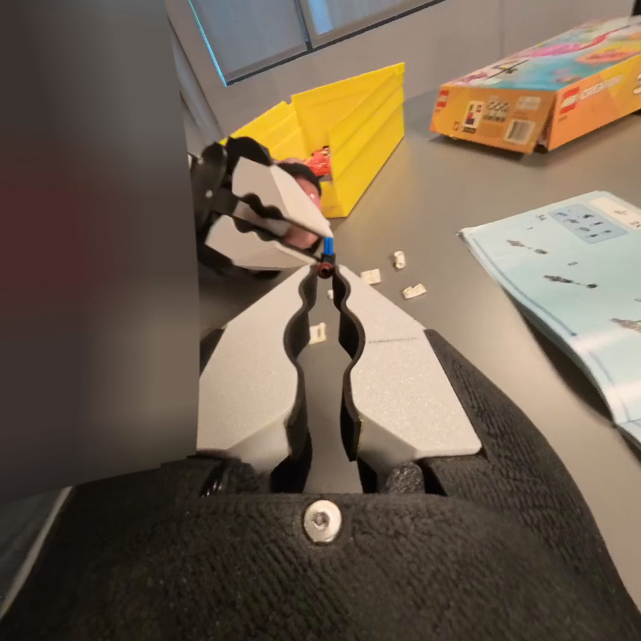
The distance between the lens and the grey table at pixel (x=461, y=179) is fourteen inches.
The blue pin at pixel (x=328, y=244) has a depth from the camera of six inches.
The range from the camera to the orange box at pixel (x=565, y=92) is twelve inches.
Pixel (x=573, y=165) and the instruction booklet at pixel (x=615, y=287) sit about eight inches from each other.
